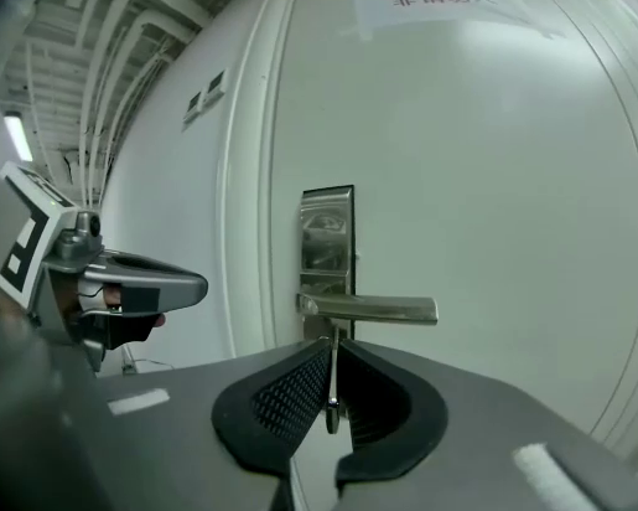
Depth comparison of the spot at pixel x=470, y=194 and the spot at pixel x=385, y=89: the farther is the spot at pixel x=385, y=89.
